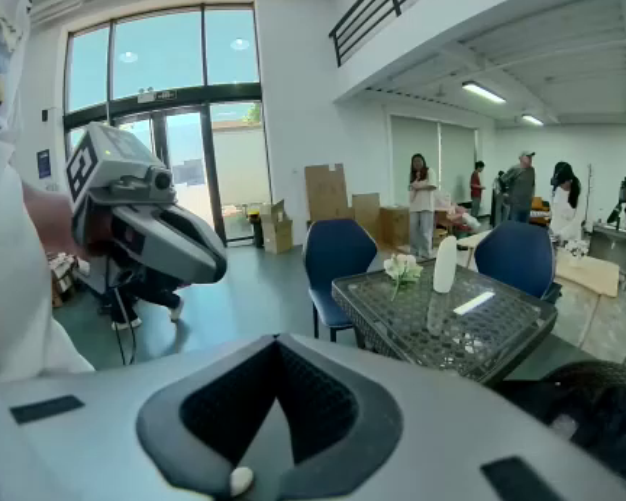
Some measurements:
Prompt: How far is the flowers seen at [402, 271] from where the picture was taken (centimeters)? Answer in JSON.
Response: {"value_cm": 86.9}

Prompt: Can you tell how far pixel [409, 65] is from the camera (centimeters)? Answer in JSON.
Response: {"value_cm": 240.7}

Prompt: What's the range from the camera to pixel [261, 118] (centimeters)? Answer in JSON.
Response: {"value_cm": 330.1}

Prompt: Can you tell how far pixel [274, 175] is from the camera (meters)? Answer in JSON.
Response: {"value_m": 3.473}

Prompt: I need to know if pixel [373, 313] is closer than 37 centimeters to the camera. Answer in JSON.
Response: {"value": false}

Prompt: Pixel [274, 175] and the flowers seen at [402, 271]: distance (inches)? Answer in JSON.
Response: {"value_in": 121.5}

